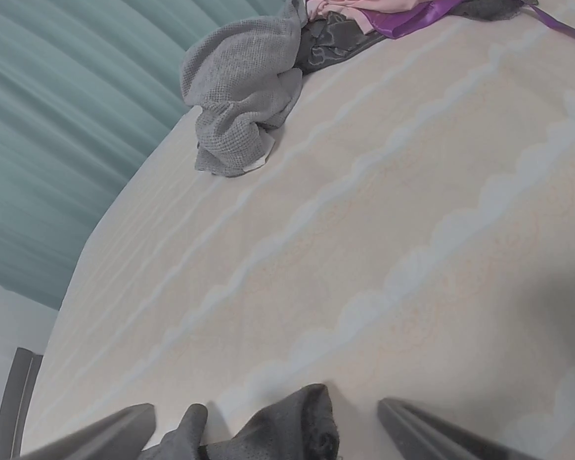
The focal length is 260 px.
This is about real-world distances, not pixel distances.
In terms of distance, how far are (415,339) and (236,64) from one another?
30.3 cm

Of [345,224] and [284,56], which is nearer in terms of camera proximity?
[345,224]

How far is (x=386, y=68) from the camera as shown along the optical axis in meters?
0.224

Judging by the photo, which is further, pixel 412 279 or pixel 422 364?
pixel 412 279

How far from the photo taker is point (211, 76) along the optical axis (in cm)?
25.6

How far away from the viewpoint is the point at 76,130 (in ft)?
3.604

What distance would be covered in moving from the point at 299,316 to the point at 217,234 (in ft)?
0.424

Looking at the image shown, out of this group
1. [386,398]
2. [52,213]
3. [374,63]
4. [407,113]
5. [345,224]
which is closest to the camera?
[386,398]

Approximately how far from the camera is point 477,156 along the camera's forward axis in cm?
11.8

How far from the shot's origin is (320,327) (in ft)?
0.382

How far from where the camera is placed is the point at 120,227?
0.575m

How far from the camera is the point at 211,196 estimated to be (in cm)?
28.7

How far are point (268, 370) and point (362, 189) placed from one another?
0.115 meters

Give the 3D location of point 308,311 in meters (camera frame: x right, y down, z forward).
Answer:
(0.011, 0.041, 0.126)

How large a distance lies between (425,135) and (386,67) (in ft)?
0.416

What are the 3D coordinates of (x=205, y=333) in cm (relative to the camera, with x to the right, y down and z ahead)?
(-5.6, 7.0, 16.1)

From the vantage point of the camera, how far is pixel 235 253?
0.193 m

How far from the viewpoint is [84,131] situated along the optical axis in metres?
1.122

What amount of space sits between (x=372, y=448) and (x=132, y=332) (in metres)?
0.258

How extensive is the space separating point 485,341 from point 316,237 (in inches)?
3.97

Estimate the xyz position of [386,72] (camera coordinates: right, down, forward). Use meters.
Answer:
(0.092, -0.146, 0.219)

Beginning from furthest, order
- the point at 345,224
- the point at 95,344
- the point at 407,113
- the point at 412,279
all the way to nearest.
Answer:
1. the point at 95,344
2. the point at 407,113
3. the point at 345,224
4. the point at 412,279

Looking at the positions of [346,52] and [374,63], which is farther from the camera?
[346,52]
